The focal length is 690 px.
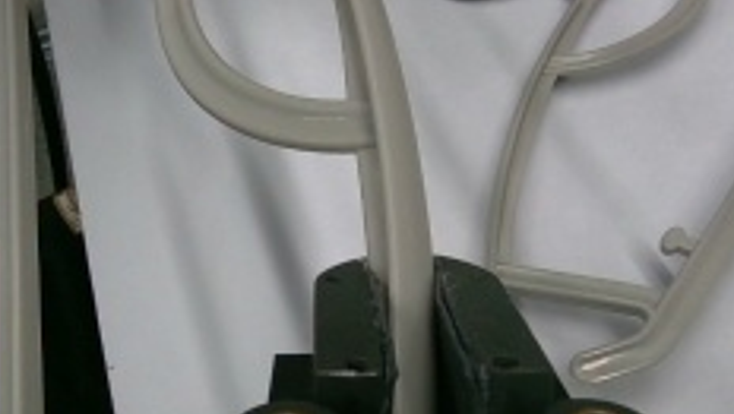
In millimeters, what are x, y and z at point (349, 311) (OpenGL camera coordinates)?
(-2, -14, -91)

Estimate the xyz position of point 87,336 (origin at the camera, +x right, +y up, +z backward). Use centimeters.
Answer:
(-10.2, -4.7, -24.2)

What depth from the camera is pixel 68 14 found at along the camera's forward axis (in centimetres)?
34.5

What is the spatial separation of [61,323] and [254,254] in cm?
7.6

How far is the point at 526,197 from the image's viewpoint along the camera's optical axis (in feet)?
0.841

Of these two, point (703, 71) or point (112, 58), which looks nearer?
point (703, 71)

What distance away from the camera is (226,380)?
0.222 m

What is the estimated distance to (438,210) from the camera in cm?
25.6

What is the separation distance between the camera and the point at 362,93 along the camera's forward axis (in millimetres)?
119

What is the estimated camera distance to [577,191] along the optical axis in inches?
10.09

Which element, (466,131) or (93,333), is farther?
(466,131)

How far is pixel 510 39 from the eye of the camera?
1.004 feet

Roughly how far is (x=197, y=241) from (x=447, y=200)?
3.73 inches

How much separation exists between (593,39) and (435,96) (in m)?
0.073

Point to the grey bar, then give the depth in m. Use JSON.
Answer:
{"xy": [397, 213], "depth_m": 0.102}

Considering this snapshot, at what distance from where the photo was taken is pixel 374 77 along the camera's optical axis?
0.383 ft

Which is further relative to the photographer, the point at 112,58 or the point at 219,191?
the point at 112,58
